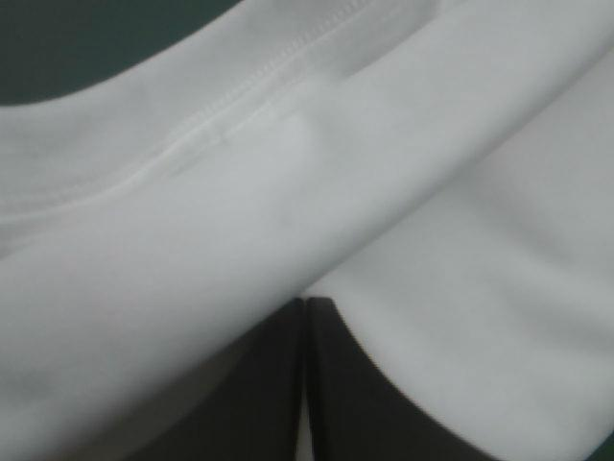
<question>What is the true 3D distance from the stitched hem at pixel (239, 102) to the surface at (450, 278)? (Unit: cm)</question>
<answer>7.7 centimeters</answer>
<question>Compute the depth of the stitched hem at pixel (239, 102) in camera coordinates. (Unit: cm)</question>
<answer>11.8 centimeters</answer>
<question>Where along the depth axis is the surface at (325, 368), counting from the camera? (Unit: cm)</question>
<answer>8.4 centimeters</answer>
<question>What's farther from the viewpoint: the surface at (237, 71) or the surface at (484, 89)?</question>
<answer>The surface at (484, 89)</answer>
<question>depth from camera for the surface at (410, 71)
(Unit: cm)</question>
<answer>13.6 centimeters</answer>
<question>I need to know which is nearer the camera, the surface at (318, 129) or the surface at (344, 433).</question>
<answer>The surface at (344, 433)</answer>
<question>The surface at (318, 129) from the surface at (344, 433), distance? (Unit: cm)</question>
<answer>8.0 centimeters</answer>
